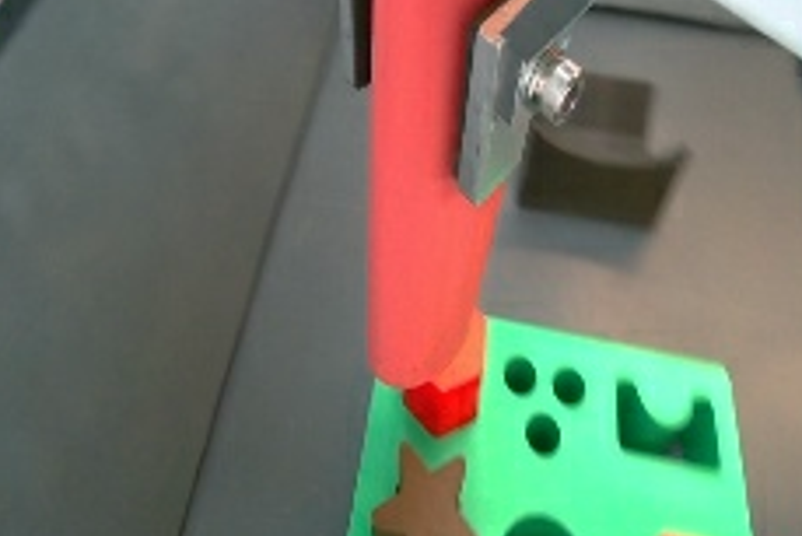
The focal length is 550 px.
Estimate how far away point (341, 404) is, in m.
0.406
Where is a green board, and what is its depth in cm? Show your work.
Location: (583, 453)
Edge pixels: (358, 492), (744, 492)
Size in pixels = 744 - 358 = 386 px
Physical size ≈ 23.1 cm
Depth = focal length × physical size / size in pixels = 550 × 23.1 / 386 = 32.9 cm
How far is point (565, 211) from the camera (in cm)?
48.0
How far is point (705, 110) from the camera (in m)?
0.541
